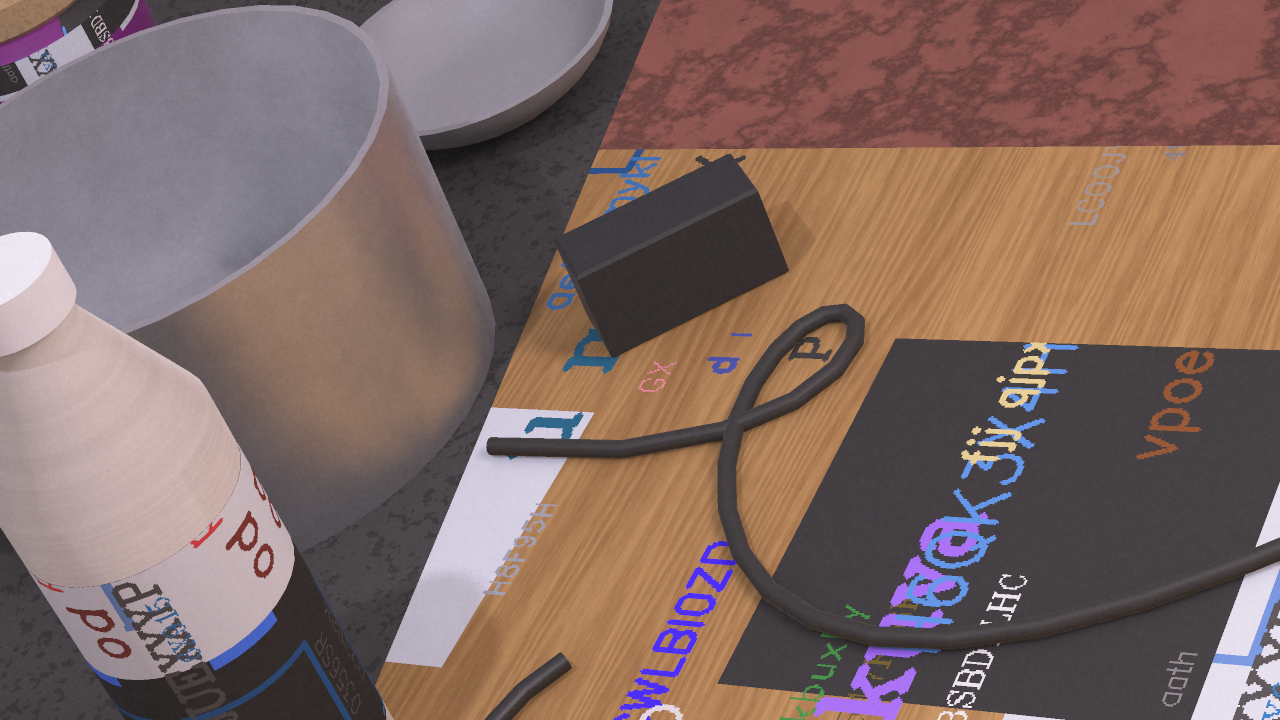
1. Could you estimate how far the pot at 220,182 is from the camera?
1: 96.1 cm 2: 53.2 cm
1
2. Depth reading at the block at 672,254?
1: 54.7 cm 2: 85.8 cm 3: 211.1 cm 4: 134.6 cm
2
3. Please tell me the depth of point 304,657 as seen from the camera.
1: 28.7 cm 2: 72.1 cm 3: 45.5 cm 4: 114.4 cm
2
4. please estimate depth for the bowl at 485,60
1: 102.6 cm 2: 153.8 cm
1
